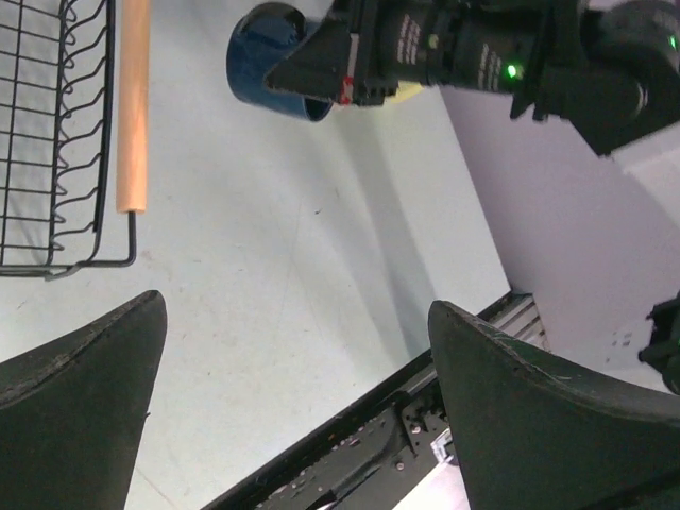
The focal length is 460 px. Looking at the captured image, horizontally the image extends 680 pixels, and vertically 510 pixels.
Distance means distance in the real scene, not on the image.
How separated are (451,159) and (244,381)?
537 millimetres

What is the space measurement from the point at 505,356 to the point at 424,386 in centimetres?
61.2

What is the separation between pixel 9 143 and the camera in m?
0.399

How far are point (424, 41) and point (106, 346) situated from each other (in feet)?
0.977

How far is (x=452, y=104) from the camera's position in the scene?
0.848 meters

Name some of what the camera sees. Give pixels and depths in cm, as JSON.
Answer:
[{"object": "navy cup", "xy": [267, 58], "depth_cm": 39.1}, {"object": "wooden handle", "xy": [133, 106], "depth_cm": 28.7}]

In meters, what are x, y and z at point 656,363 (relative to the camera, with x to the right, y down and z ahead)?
(0.257, 0.089, 0.394)

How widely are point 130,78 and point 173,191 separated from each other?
21.8 cm

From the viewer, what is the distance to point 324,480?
1.810 ft

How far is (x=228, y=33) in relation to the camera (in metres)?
0.581

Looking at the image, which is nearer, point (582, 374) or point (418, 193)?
point (582, 374)

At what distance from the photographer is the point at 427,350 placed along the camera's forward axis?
2.320ft

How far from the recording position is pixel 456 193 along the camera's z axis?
2.685 feet

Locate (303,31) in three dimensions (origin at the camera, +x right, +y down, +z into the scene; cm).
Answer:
(-3.2, -18.9, 38.5)

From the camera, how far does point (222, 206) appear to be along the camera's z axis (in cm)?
53.2

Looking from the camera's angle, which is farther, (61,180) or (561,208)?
(561,208)

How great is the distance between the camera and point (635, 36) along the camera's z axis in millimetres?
262

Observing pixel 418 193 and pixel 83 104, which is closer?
pixel 83 104
